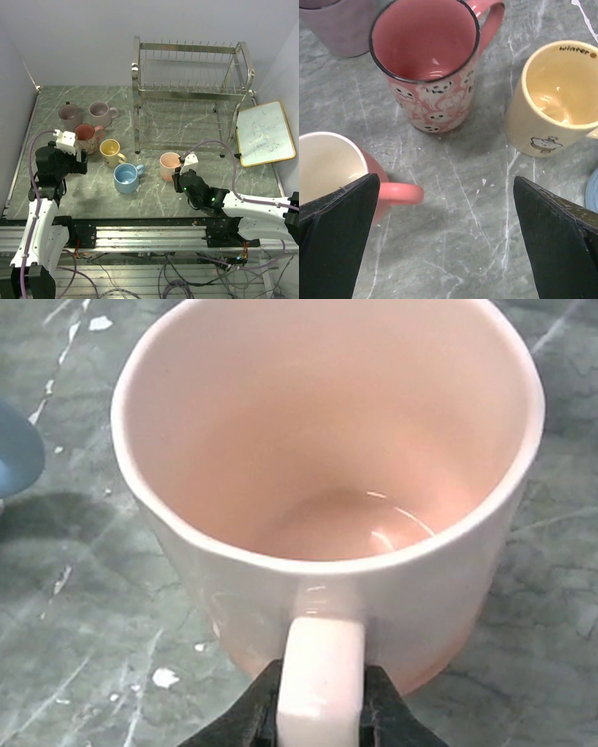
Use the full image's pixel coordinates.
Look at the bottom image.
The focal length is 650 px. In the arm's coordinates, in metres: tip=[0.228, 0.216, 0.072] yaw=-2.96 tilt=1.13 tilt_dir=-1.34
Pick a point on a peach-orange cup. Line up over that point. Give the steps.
Peach-orange cup: at (329, 457)
Going straight down, the gripper lands at: (341, 673)
Offset right in the picture ≈ -0.008 m
Offset up in the picture ≈ 0.069 m
Picture right, in the arm's axes = (cos(yaw), sin(yaw)) = (cos(-2.96), sin(-2.96)) = (-0.984, -0.181)
Picture up, in the arm's axes = (-sin(yaw), cos(yaw)) = (0.181, -0.984)
Move = offset right × picture right + offset up × picture up = -0.008 × (-0.984, -0.181) + 0.069 × (0.181, -0.984) = (0.020, -0.066) m
Goal = tip + move = (0.228, 0.216) + (0.020, -0.066) = (0.248, 0.150) m
Distance to move = √(0.020² + (-0.066)²) = 0.069 m
Already lined up (within 0.02 m)? 0.069 ≥ 0.02, so no
